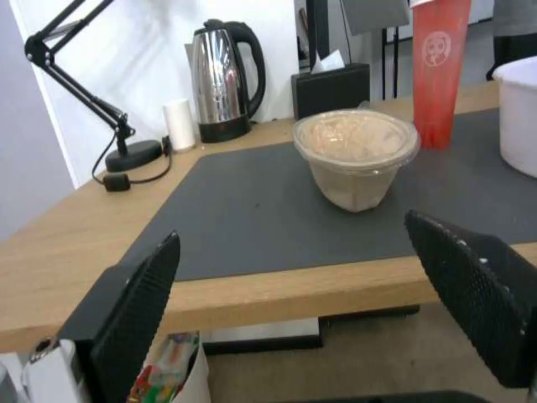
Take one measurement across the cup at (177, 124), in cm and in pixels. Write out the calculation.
Physical span ≈ 6.6 cm
Edge pixels: (167, 127), (192, 122)
Span in pixels = √((192 − 167)² + (127 − 122)²) = 25 px
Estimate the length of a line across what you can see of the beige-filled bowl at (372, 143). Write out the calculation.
Physical span ≈ 13.7 cm
Edge pixels: (313, 177), (409, 123)
Span in pixels = √((409 − 313)² + (177 − 123)²) = 110 px
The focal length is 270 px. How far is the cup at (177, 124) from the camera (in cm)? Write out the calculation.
Depth = focal length × physical span / span in pixels = 270 × 6.6 / 25 = 71.3 cm
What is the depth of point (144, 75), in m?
0.875
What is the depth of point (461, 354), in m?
1.061
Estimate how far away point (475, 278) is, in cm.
7.8
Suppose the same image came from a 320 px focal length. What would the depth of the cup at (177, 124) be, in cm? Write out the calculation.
Depth = focal length × physical span / span in pixels = 320 × 6.6 / 25 = 84.5 cm
